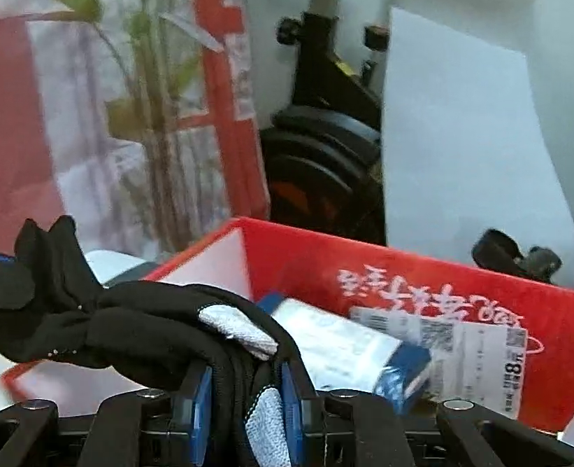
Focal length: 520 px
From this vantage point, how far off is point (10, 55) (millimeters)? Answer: About 507 millimeters
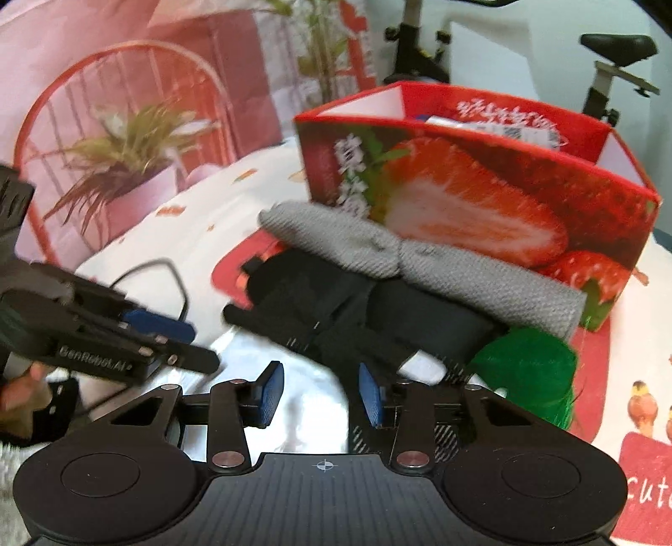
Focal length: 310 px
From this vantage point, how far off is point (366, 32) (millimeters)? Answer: About 654 millimeters
